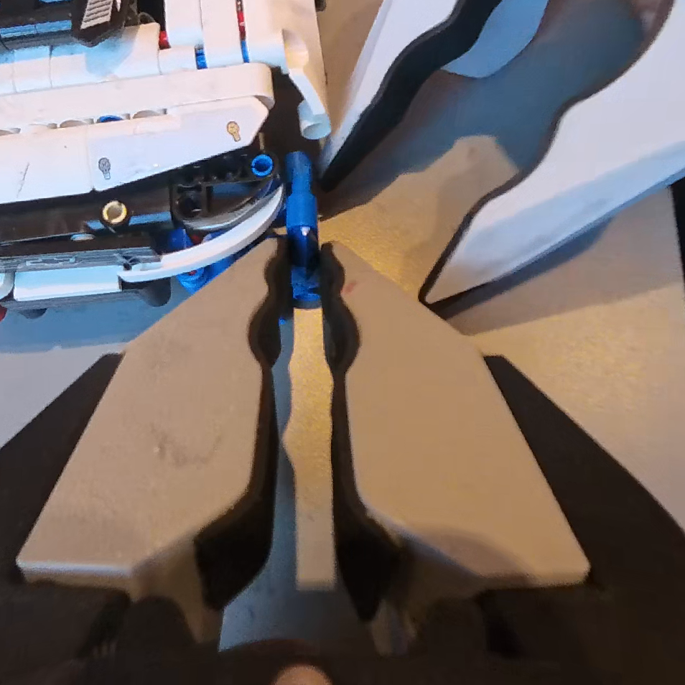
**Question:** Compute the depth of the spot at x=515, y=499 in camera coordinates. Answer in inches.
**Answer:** I'd say 3.0 in.

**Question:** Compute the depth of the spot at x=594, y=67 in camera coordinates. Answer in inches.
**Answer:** I'd say 6.9 in.

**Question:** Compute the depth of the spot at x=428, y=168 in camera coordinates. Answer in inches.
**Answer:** I'd say 6.6 in.

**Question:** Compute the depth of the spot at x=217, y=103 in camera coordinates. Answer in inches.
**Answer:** I'd say 4.6 in.

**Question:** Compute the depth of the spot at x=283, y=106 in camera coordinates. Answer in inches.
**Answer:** I'd say 5.3 in.

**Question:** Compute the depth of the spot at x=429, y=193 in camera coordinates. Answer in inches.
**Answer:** I'd say 6.5 in.

